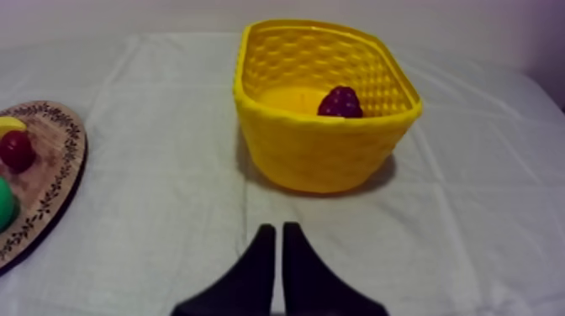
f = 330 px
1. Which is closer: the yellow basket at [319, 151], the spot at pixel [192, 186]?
Should be the yellow basket at [319, 151].
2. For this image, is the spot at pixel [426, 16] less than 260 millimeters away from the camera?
No
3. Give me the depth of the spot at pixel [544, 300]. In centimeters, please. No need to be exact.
About 25 centimeters from the camera.
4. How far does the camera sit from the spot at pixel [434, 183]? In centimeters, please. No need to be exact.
About 36 centimeters.
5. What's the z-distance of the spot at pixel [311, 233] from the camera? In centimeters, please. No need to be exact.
30 centimeters from the camera.
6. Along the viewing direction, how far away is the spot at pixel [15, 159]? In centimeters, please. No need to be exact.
It's roughly 29 centimeters from the lens.
